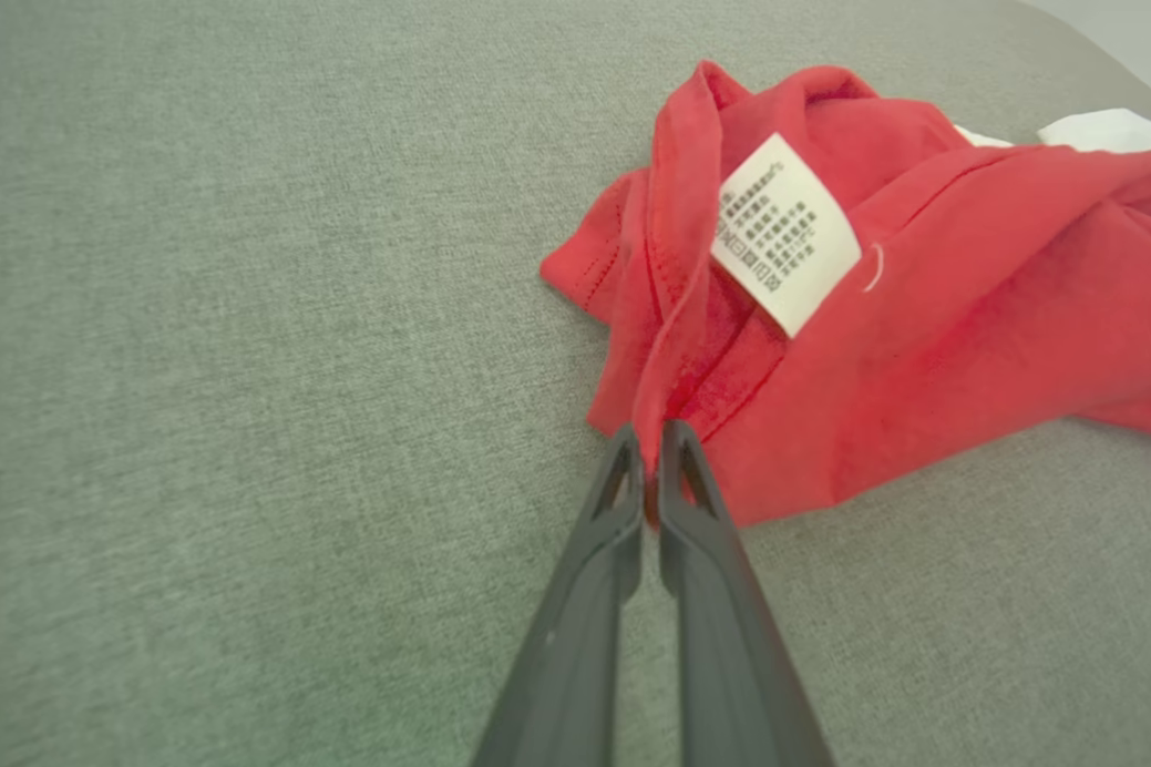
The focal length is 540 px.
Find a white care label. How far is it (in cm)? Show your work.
Pixel: (783, 245)
Edges: (729, 177), (833, 287)
Span in pixels = √((833 - 729)² + (287 - 177)²) = 151 px
Actual span ≈ 3.5 cm
Depth = focal length · actual span / span in pixels = 540 · 3.5 / 151 = 12.5 cm
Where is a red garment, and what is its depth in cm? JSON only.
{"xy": [1055, 308], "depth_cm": 14.2}
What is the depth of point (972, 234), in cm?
13.4
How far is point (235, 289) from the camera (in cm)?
14.1
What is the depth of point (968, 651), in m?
0.156
